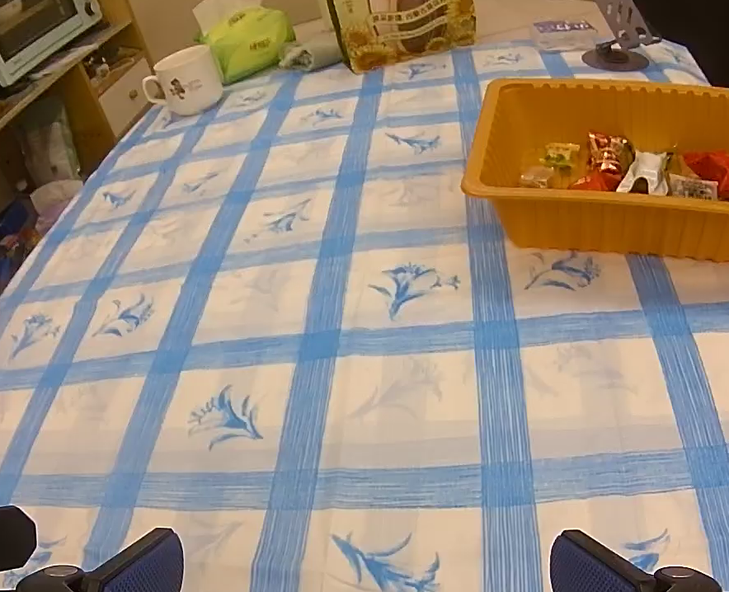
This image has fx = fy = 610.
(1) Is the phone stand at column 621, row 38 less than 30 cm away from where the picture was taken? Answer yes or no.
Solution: No.
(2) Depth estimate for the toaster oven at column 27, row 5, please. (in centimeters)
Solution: Looks like 124.5 cm.
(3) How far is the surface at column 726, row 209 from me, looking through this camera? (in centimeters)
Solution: Estimated at 35.4 cm.
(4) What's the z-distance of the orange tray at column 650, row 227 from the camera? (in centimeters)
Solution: It's 40.2 cm away.
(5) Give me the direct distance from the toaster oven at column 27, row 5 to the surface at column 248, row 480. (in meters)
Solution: 1.449 m
